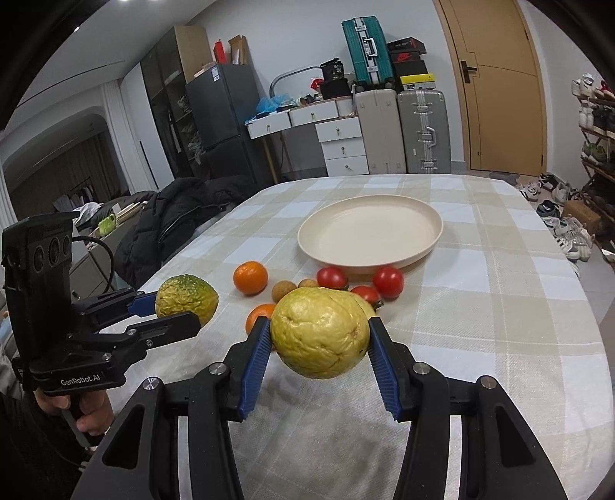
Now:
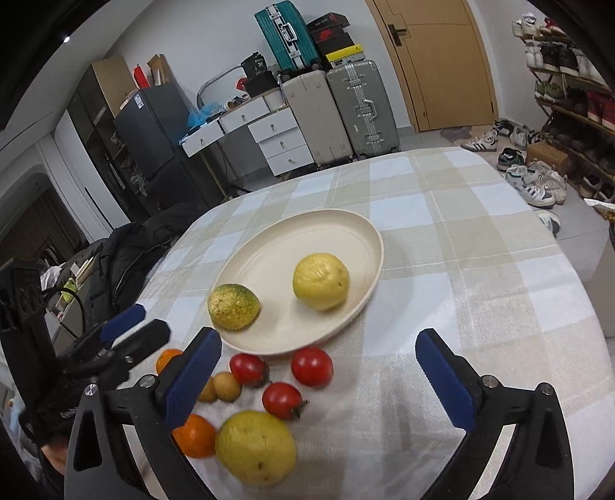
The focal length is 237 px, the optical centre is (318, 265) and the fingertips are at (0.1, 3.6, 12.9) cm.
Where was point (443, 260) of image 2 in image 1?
[481, 244]
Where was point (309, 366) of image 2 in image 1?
[388, 278]
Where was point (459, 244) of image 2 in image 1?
[493, 238]
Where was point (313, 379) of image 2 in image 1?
[390, 289]
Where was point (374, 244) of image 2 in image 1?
[435, 224]
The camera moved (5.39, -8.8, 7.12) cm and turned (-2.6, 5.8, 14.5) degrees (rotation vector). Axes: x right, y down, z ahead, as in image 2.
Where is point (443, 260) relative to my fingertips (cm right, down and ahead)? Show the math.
Match in image 1: (481, 244)
Lens distortion: too large to triangulate
Depth by eye ~ 21.3 cm
Right of the camera ~ 12.6 cm
Down from the camera ~ -0.6 cm
From the fingertips = (right, down, depth) - fingertips = (12.6, -0.6, 21.3) - (0.1, 3.6, 12.9) = (12.5, -4.2, 8.4) cm
Would closing now pinch that exact spot? no
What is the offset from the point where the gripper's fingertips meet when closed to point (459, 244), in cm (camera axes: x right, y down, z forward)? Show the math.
Match in image 1: (493, 238)
Lens distortion: too large to triangulate
Depth by eye ~ 21.8 cm
Right of the camera ~ 15.0 cm
Down from the camera ~ -2.3 cm
From the fingertips = (right, down, depth) - fingertips = (15.0, -2.3, 21.8) - (0.1, 3.6, 12.9) = (14.9, -5.9, 8.9) cm
Would closing now pinch that exact spot? no
